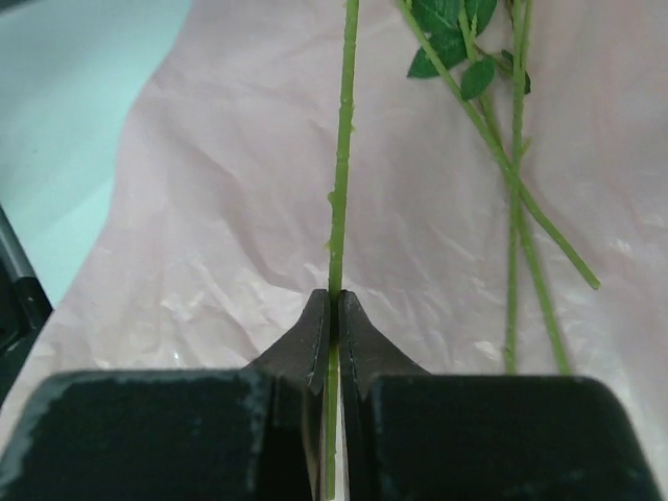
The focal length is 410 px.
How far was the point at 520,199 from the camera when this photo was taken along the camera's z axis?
0.243 metres

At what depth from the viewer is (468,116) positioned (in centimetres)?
25.7

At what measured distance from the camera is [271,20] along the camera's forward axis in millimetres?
298

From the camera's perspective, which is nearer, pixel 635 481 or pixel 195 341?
pixel 635 481

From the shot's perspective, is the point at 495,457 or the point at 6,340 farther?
the point at 6,340

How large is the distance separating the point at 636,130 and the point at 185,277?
292 millimetres

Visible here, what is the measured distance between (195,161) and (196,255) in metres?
0.069

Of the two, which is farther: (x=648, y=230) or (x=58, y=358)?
(x=58, y=358)

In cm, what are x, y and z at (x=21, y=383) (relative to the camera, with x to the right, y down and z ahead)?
(-23.2, 9.5, 29.5)

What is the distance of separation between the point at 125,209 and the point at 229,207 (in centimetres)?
7.9

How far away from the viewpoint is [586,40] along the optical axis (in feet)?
0.805

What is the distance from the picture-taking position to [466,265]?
245 mm

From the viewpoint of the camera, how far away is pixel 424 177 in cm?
25.8

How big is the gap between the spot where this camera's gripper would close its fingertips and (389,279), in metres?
0.109

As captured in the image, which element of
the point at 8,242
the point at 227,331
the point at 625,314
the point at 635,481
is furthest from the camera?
the point at 8,242

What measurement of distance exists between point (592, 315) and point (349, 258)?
0.470 ft

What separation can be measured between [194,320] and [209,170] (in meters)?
0.105

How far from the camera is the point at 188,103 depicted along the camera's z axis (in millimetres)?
302

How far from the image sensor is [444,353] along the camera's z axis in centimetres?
24.1

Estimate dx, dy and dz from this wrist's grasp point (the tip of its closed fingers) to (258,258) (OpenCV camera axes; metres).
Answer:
(-0.052, -0.014, 0.122)

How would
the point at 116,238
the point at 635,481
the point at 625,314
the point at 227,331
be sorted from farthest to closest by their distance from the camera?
the point at 116,238, the point at 227,331, the point at 625,314, the point at 635,481

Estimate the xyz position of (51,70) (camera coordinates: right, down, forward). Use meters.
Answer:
(-0.241, -0.154, 0.339)

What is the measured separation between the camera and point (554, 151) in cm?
24.2

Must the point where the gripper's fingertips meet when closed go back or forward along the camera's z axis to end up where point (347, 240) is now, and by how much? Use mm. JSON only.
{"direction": "forward", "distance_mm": 113}

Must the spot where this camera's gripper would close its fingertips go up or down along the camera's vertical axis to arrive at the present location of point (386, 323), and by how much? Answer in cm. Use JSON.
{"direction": "down", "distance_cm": 2.6}

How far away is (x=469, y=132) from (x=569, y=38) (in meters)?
0.082

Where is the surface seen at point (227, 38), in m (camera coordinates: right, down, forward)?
(-0.084, -0.162, 0.304)
